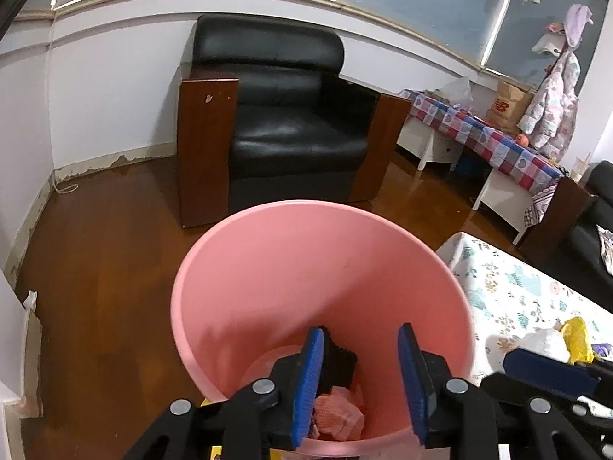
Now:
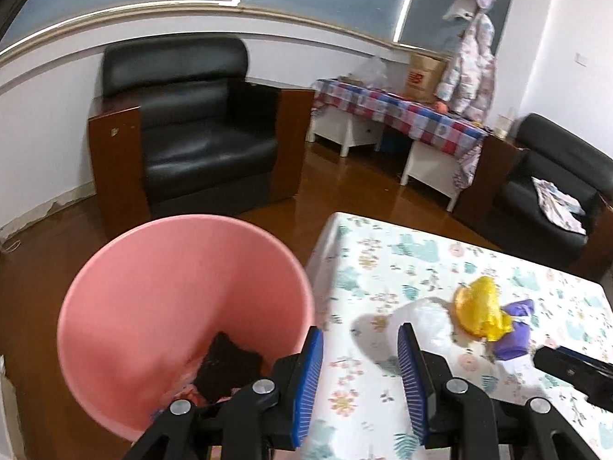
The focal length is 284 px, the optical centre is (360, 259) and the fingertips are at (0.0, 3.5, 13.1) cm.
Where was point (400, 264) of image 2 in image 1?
[514, 293]
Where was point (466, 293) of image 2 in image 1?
[567, 329]
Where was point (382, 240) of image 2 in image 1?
[500, 267]
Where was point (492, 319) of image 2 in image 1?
[588, 355]
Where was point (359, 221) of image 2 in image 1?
[481, 244]
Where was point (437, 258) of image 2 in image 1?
[540, 293]
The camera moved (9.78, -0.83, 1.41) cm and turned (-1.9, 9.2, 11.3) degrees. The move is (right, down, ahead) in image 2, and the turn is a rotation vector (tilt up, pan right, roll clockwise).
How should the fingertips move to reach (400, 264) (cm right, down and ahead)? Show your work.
Match in image 1: (514, 293)
Lens distortion: too large to triangulate
Depth ~ 33.6 cm
Right of the camera = (x - centre x) * depth / focal length = (400 - 360) * 33.6 / 284 = 4.7 cm
Down from the camera = (y - centre y) * depth / focal length = (264 - 259) * 33.6 / 284 = 0.6 cm
Offset = (right, down, depth) - fingertips = (4.7, 0.6, 33.6) - (0.0, 3.5, 13.1) = (4.7, -2.9, 20.5) cm
Between the fingers? no
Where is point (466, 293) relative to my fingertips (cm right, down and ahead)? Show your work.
Match in image 1: (567, 329)
Lens distortion: too large to triangulate
Depth ~ 28.8 cm
Right of the camera ~ 11.4 cm
Down from the camera ~ 3.5 cm
Offset = (right, down, depth) - fingertips = (11.4, 3.5, 28.8) - (0.0, 3.5, 13.1) = (11.4, 0.0, 15.7) cm
Between the fingers? no
